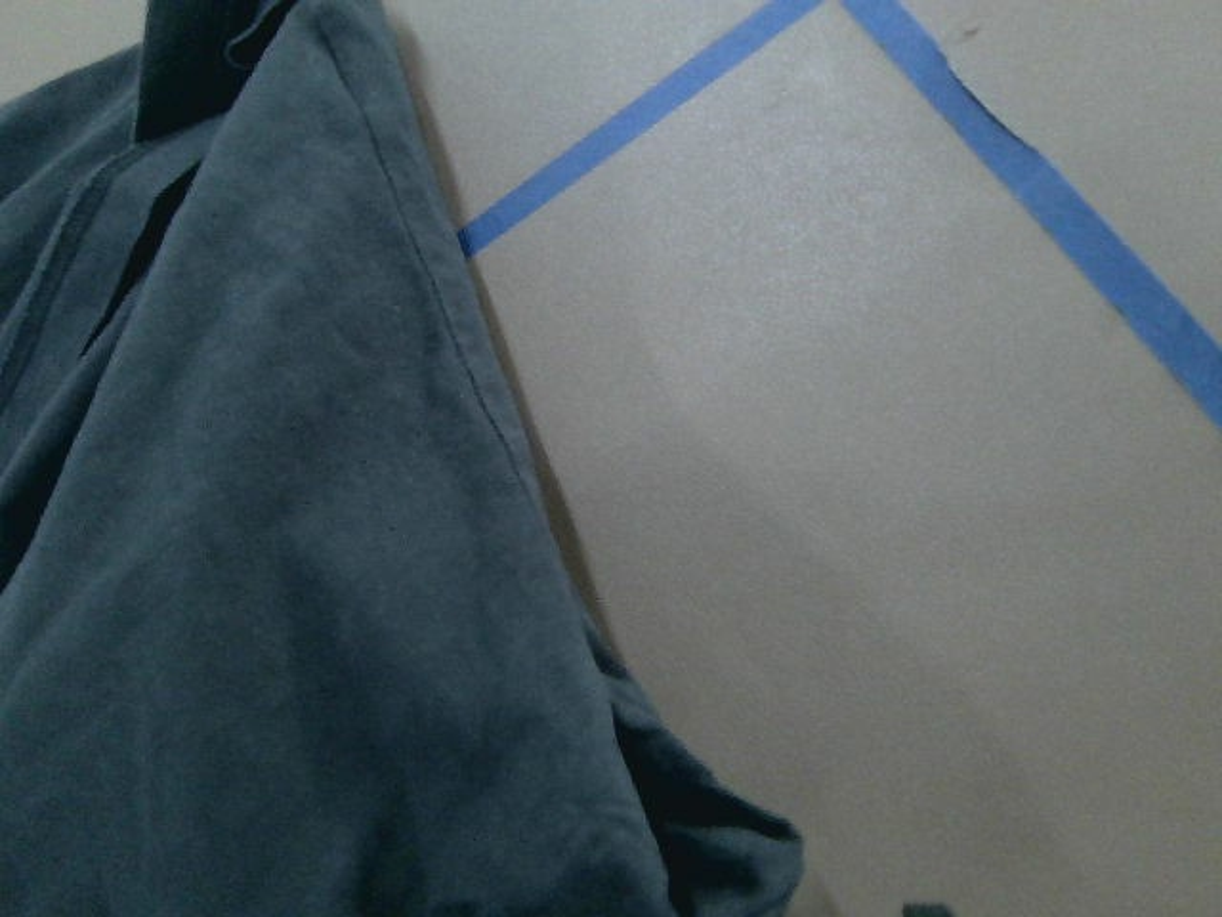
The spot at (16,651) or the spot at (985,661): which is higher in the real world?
the spot at (16,651)
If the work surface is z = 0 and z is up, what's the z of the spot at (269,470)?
roughly 37 mm
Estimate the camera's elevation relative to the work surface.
roughly 185 mm
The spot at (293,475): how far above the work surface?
roughly 34 mm
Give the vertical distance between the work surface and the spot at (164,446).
roughly 42 mm
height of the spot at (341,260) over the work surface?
roughly 30 mm
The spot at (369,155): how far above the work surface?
roughly 25 mm
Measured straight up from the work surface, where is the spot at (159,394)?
roughly 42 mm
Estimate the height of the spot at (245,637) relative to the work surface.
roughly 37 mm
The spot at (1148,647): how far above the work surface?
roughly 0 mm
